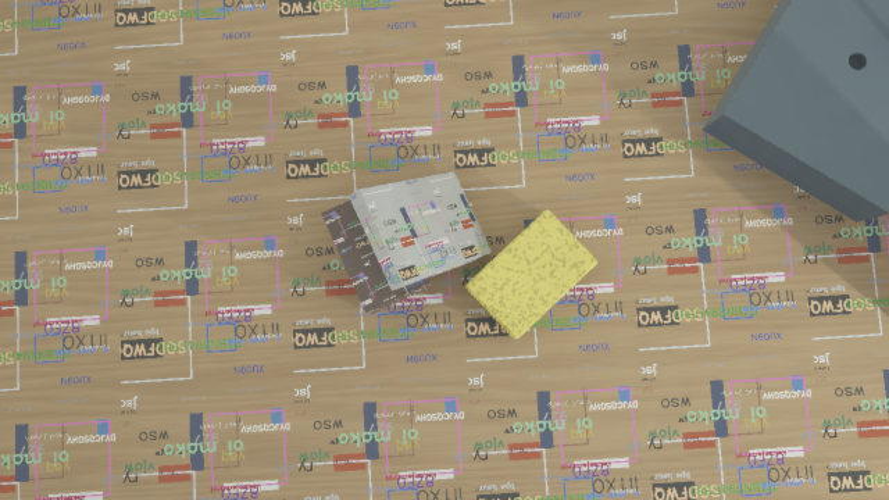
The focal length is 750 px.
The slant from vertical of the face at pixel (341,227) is 90 deg.
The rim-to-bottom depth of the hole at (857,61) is 0.012m.
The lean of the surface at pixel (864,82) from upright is 90 deg.
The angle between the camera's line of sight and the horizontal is 84 deg.
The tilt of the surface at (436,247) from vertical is 40 deg.
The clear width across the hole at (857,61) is 0.015m.
